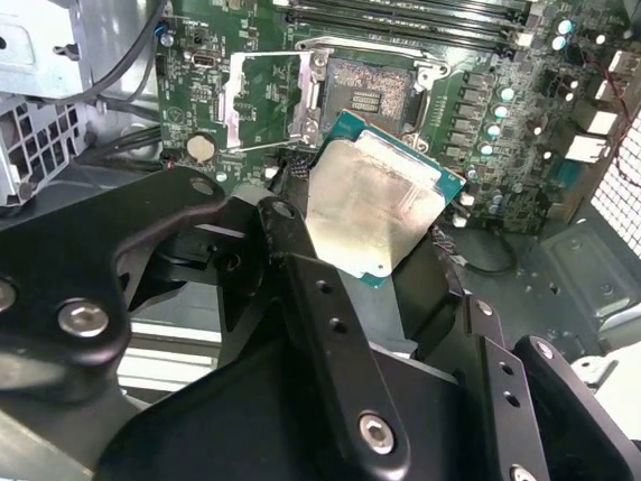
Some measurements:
Seen from the camera, the spot at (127, 83) lies at a depth of 32.0 cm.
The depth of the spot at (516, 261) is 32.8 cm.
In camera coordinates, the spot at (430, 86) has a depth of 29.4 cm.
Of the pair the spot at (399, 214) and the spot at (193, 260), the one farther out is the spot at (399, 214).
Of the spot at (164, 401) and the spot at (553, 433), the lower depth value goes to the spot at (164, 401).
